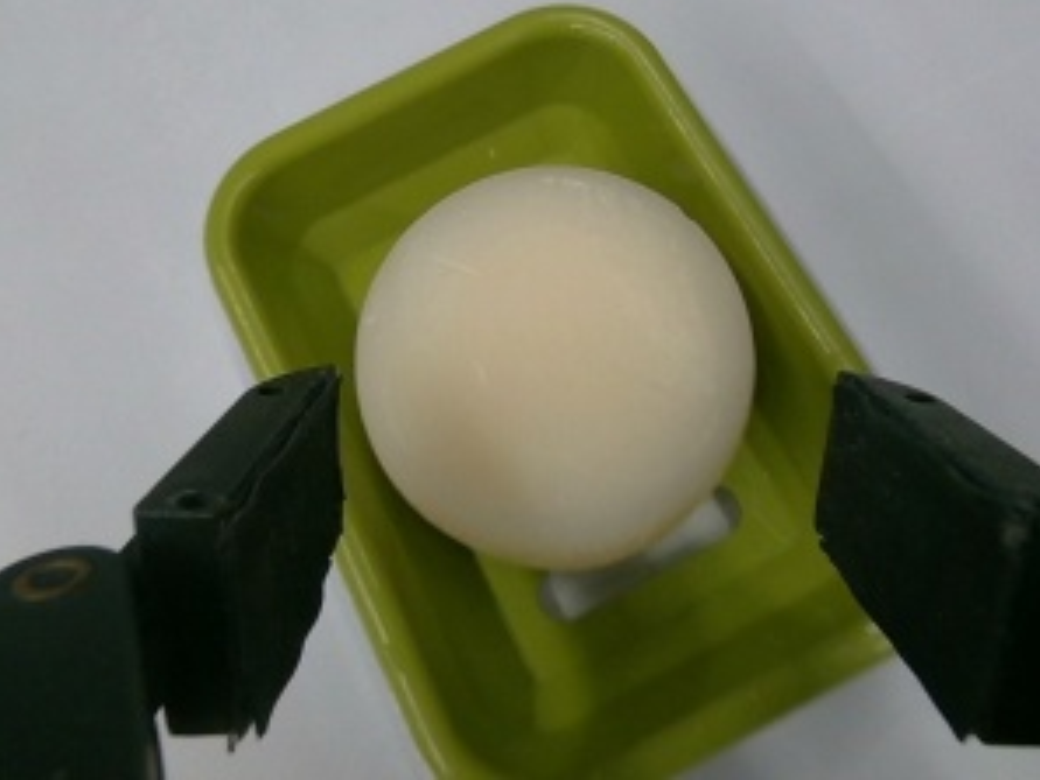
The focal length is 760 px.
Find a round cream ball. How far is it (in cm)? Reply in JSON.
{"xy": [555, 365], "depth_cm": 11.8}
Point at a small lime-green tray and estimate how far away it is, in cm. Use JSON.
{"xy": [292, 204], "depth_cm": 15.1}
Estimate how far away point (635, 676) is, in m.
0.136
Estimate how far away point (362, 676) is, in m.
0.152
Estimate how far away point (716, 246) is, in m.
0.127
